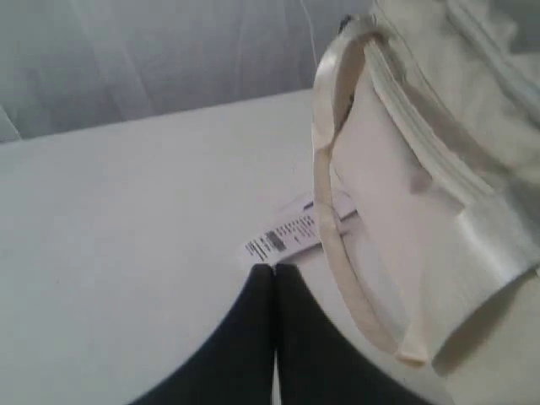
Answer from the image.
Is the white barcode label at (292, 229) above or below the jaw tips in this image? above
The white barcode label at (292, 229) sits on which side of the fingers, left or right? right
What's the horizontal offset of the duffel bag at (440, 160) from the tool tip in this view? right 3.4 inches
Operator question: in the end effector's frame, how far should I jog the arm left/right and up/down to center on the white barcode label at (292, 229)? right 0.8 inches, down 4.2 inches
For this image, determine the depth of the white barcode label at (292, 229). 15.4 inches
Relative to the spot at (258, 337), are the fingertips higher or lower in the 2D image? higher
